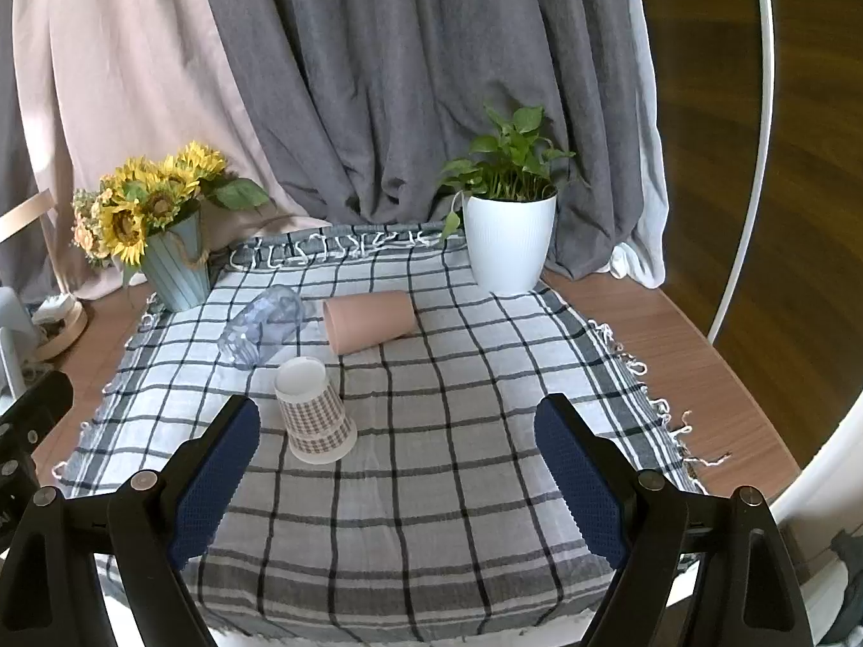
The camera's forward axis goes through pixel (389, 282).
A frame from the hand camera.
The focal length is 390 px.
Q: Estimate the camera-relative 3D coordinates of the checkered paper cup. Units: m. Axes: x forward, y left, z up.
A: (0.357, 0.071, -0.136)
